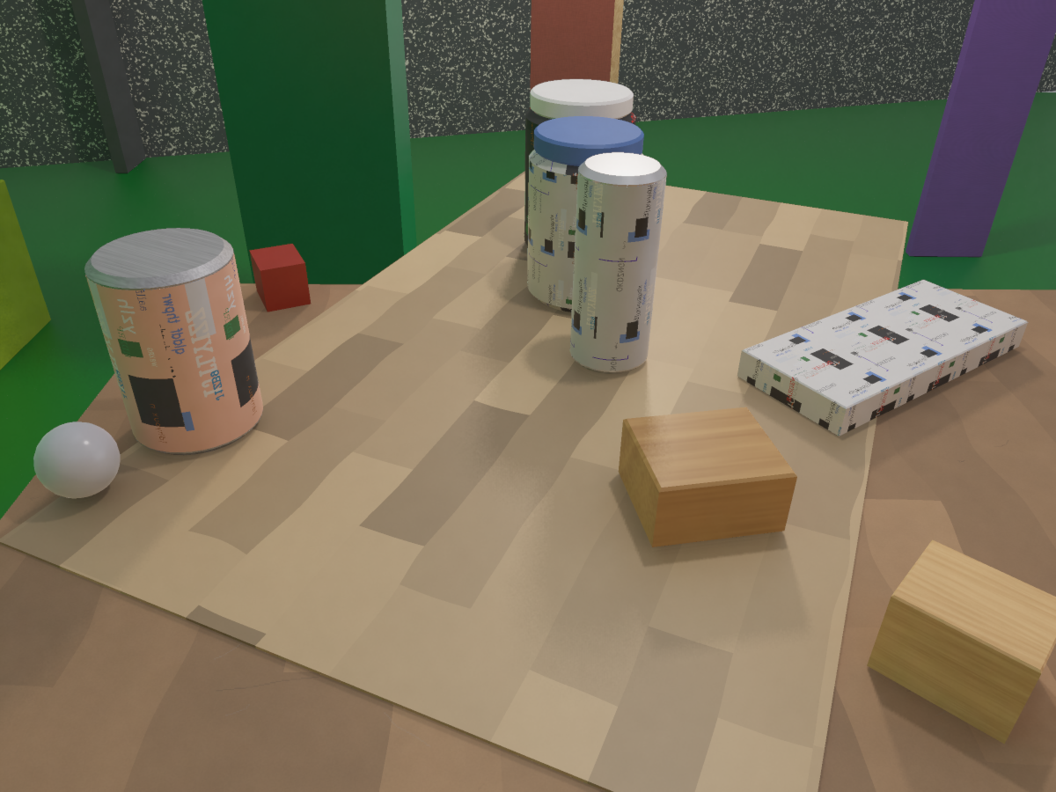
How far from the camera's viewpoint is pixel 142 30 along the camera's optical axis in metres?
3.33

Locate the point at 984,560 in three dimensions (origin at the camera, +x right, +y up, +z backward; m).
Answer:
(0.226, -0.081, -0.414)

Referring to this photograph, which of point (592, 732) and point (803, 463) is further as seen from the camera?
point (803, 463)

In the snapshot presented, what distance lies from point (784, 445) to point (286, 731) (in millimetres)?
311

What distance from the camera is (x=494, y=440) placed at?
0.49m

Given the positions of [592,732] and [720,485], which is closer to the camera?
[592,732]

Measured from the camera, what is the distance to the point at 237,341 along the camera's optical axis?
18.14 inches

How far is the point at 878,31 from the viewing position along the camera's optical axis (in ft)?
14.10

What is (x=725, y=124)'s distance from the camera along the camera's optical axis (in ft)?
13.58

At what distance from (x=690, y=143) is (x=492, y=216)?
3322 mm

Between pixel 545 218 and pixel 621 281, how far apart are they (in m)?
0.11

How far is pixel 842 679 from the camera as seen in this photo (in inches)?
13.87

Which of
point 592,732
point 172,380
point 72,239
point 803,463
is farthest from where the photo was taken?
point 72,239

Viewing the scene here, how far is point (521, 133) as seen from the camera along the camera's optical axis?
3962mm

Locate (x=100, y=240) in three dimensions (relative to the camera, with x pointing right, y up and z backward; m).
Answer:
(-1.437, 0.523, -2.811)

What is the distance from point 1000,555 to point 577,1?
213.4cm

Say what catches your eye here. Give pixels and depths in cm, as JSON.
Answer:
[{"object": "block", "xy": [280, 277], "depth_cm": 61.8}, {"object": "ball", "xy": [77, 459], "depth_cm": 42.0}]

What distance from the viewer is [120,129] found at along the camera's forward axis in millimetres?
3322
